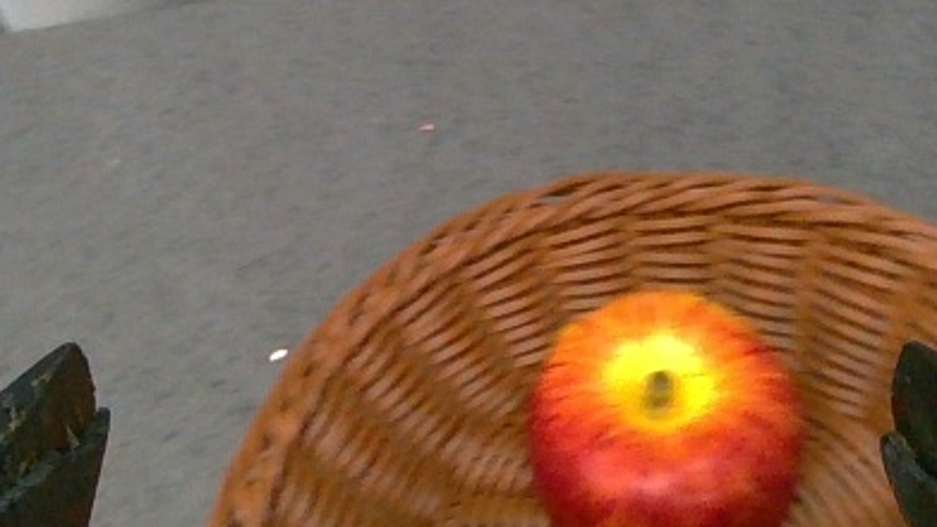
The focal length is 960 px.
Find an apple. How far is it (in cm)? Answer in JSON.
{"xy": [667, 413], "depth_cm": 22.6}
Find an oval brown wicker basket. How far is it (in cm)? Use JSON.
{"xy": [384, 444], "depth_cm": 28.1}
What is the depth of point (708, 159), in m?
0.376
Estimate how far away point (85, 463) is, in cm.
9.3
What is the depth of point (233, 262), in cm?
38.7
